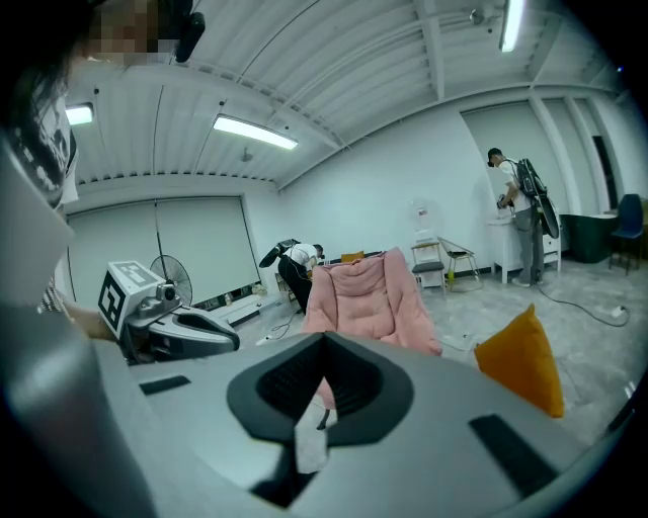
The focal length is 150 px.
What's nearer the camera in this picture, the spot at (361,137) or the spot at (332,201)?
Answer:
spot at (361,137)
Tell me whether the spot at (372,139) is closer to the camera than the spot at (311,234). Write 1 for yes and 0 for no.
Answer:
1
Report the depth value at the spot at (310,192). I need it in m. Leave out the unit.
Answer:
3.17
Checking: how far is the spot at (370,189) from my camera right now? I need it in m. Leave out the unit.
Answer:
2.44
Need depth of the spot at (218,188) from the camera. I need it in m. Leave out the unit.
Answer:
2.45
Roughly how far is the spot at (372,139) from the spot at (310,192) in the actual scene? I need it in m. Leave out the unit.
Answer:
1.63
